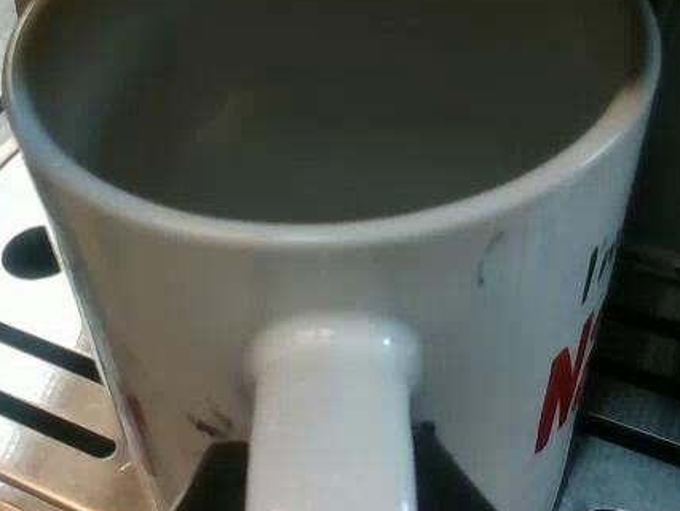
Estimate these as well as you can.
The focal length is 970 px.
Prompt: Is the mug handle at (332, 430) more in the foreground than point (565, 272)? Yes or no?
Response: yes

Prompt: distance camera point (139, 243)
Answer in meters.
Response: Depth: 0.108 meters.

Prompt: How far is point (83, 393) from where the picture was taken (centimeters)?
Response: It's roughly 21.6 centimeters from the lens.

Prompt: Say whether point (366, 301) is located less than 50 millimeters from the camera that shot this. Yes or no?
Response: no

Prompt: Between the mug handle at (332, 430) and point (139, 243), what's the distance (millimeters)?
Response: It's about 30 millimeters.

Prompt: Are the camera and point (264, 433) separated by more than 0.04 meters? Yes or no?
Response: yes

